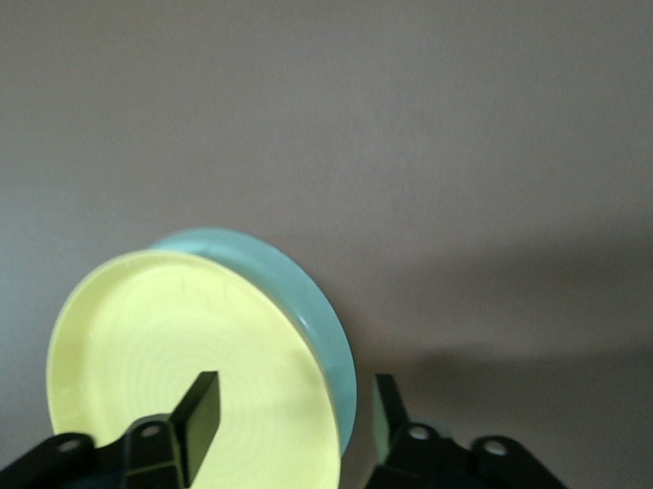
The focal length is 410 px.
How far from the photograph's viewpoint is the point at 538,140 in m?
0.18

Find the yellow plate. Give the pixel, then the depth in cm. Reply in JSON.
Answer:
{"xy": [165, 338], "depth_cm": 23.7}

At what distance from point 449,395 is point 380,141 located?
0.443 feet

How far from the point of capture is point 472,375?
202 millimetres

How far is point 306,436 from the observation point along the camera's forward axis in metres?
0.21

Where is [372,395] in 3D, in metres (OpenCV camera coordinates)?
(0.025, 0.082, 0.221)

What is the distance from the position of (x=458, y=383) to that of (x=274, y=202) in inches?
5.41

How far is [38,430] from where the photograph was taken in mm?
315

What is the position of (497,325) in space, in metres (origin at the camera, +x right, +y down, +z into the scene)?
(0.083, 0.040, 0.197)

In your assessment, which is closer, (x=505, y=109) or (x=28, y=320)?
(x=505, y=109)

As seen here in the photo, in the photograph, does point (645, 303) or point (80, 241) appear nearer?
point (645, 303)

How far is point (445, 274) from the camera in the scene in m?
0.20

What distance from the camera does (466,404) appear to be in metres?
0.20

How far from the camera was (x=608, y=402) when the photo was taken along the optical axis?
0.18 meters

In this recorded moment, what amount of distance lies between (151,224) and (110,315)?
6.1 cm

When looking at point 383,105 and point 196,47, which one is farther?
point 196,47

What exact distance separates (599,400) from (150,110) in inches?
11.45

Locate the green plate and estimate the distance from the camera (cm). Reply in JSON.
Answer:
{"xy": [291, 276], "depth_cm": 22.3}

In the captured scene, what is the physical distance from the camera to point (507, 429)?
7.83 inches
